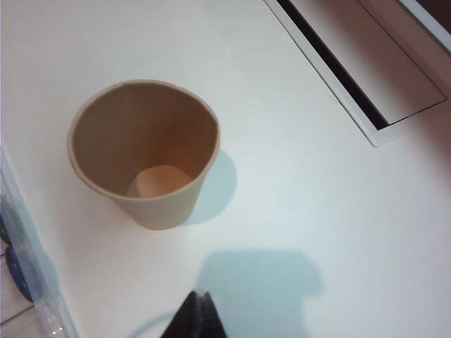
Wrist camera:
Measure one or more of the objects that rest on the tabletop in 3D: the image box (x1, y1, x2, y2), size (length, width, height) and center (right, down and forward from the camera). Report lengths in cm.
beige cup: [68, 80, 220, 230], [7.4, 7.0, 9.2], [-4.5, 0.3, 20.9] cm

